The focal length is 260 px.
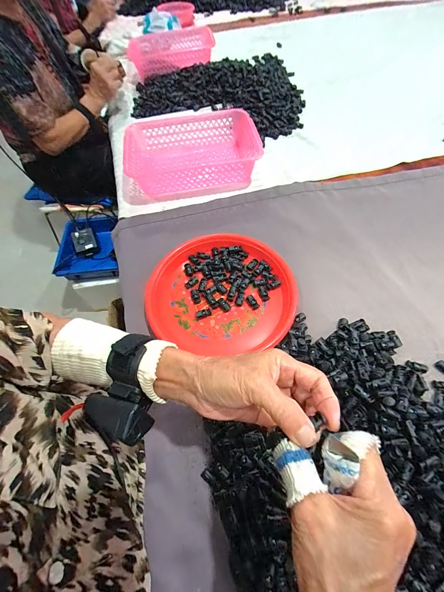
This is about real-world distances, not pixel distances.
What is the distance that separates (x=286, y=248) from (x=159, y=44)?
1.112m

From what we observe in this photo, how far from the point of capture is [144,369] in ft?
0.789

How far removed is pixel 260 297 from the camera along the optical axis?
46.9 centimetres

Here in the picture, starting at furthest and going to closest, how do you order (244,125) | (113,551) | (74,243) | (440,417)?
(74,243) → (244,125) → (440,417) → (113,551)

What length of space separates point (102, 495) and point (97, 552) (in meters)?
0.050

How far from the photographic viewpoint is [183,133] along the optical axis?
0.685 metres

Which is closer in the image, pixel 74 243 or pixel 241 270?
pixel 241 270

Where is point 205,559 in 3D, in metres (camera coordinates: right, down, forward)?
(-0.019, 0.305, 0.299)

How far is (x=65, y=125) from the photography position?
76.2 centimetres

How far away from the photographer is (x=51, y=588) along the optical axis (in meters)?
0.199

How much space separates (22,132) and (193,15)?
3.782 ft

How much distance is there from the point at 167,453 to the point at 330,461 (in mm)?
260

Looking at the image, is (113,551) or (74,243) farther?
(74,243)

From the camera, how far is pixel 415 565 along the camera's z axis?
0.276 metres

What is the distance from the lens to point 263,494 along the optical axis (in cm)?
30.7

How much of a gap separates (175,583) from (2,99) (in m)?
1.035

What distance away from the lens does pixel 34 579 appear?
188 mm

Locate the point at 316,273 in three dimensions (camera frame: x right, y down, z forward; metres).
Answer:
(0.183, -0.044, 0.502)

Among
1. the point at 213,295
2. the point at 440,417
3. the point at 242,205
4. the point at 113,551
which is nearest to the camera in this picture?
the point at 113,551

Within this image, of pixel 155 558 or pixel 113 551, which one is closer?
pixel 113 551

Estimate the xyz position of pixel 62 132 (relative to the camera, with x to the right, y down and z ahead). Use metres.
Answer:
(-0.475, -0.487, 0.768)

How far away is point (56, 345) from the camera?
274mm

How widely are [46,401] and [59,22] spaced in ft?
6.327
